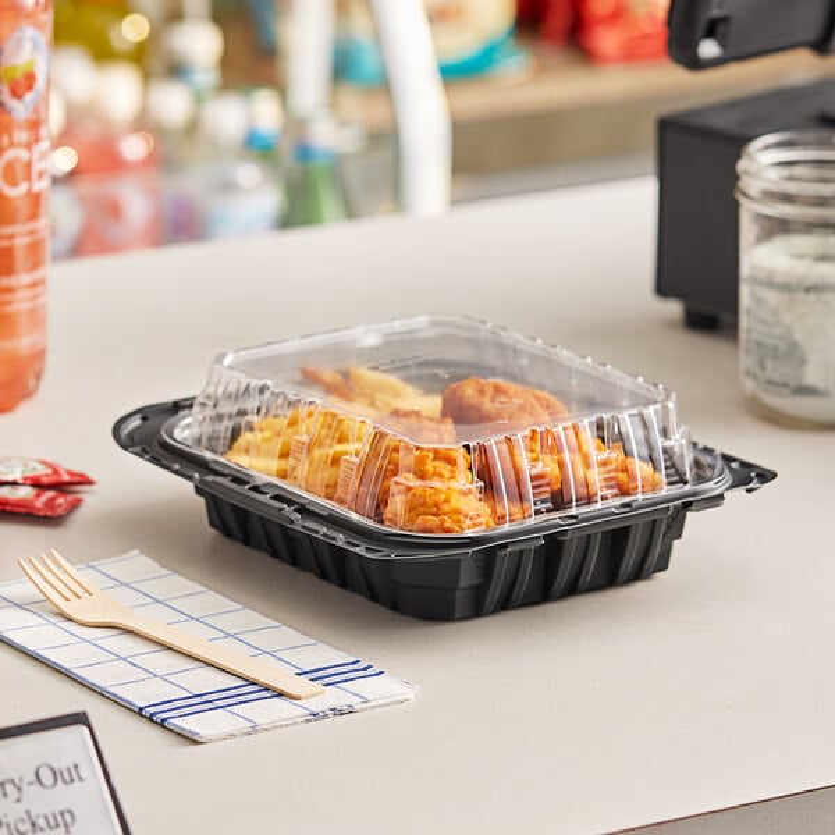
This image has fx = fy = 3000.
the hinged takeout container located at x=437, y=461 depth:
46.3 inches
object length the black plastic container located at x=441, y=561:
10.2 inches
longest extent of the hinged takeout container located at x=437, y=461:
10.5 inches
